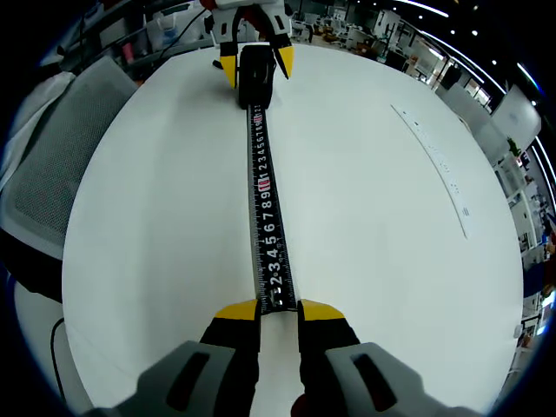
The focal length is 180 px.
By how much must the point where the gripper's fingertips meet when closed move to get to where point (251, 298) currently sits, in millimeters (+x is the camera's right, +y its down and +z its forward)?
(-26, 2, 3)

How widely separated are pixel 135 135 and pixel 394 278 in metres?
0.376

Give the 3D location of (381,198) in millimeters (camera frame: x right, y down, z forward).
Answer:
(110, -17, 179)

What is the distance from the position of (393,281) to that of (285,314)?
0.104 meters

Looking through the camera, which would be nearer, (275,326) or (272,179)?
(275,326)

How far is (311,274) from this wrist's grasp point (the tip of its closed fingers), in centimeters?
2.8

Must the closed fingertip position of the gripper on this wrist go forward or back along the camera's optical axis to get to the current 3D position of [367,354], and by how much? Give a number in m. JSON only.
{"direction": "back", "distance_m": 0.078}

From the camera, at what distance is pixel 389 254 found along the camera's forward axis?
15.3cm

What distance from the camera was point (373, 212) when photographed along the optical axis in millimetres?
170

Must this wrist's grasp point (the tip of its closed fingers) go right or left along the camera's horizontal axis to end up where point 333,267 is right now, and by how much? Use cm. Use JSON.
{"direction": "right", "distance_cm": 3.9}

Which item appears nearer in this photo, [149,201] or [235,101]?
[149,201]

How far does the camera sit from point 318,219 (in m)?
0.161

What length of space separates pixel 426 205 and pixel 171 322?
305 millimetres

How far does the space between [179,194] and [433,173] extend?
1.148ft

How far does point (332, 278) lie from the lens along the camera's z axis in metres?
0.140

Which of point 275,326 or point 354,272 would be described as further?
point 354,272

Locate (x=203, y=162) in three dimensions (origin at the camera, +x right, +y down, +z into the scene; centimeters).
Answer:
(-8.2, -5.5, 17.7)

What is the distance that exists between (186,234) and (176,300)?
0.058 metres

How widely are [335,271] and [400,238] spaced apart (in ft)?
0.276

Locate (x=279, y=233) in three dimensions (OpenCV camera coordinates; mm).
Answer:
(-1, 14, 138)

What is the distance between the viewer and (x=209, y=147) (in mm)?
187

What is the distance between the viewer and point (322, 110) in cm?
23.7

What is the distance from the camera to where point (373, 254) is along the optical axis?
0.152 metres

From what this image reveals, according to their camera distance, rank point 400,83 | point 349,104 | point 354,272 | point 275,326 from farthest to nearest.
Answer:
1. point 400,83
2. point 349,104
3. point 354,272
4. point 275,326

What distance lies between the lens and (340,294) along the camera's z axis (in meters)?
0.135

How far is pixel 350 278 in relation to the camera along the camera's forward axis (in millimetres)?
141

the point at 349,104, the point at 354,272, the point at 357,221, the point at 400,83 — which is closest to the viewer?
the point at 354,272
